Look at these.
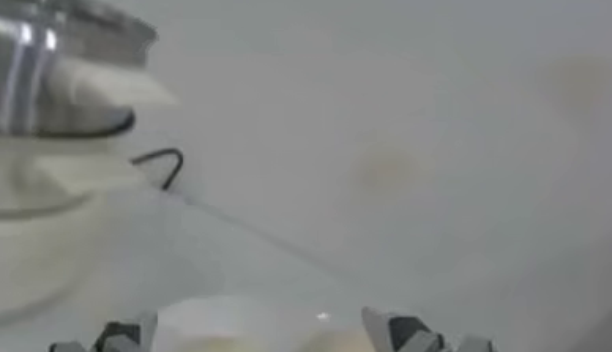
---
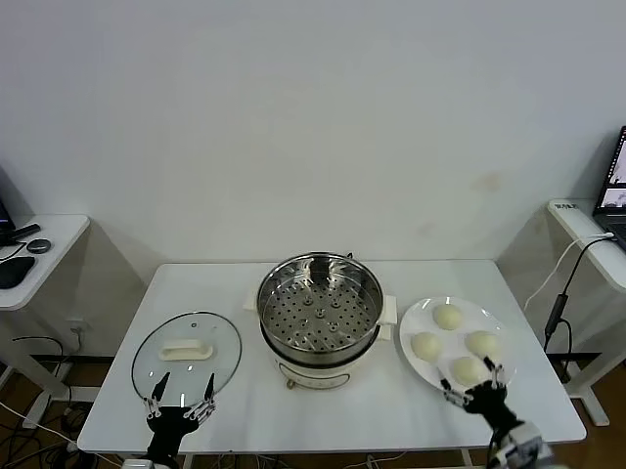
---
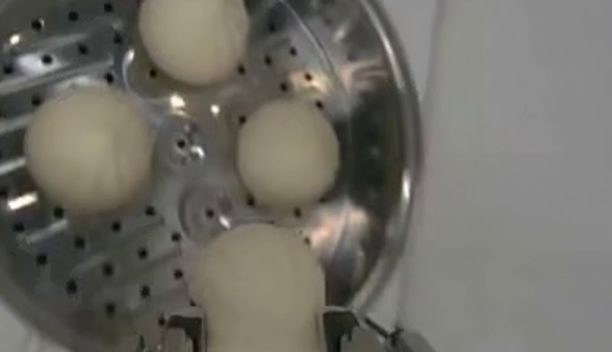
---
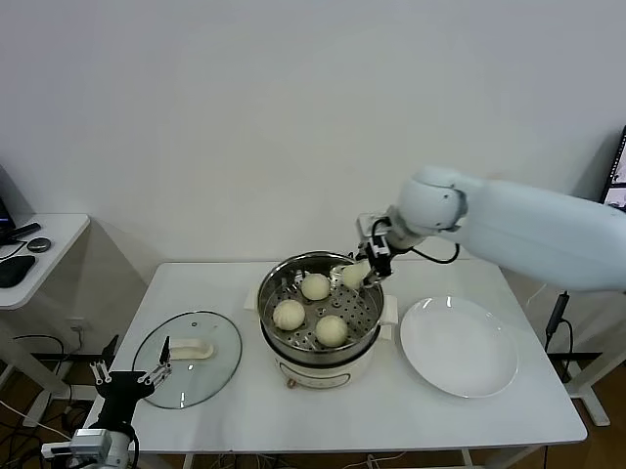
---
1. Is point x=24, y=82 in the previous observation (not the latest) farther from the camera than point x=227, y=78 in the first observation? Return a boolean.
False
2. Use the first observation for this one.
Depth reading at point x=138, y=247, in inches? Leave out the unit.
20.8
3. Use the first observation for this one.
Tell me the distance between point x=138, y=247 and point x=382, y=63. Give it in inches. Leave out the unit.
13.7
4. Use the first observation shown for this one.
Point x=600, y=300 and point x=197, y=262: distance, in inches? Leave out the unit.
18.1
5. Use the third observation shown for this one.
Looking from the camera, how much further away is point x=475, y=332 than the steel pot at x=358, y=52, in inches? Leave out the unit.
6.9
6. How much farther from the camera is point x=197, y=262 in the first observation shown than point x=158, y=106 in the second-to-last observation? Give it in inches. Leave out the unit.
8.3
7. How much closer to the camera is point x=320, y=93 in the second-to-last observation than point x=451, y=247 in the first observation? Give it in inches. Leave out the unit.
10.0
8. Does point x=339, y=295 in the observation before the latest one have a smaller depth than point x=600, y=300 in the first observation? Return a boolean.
True
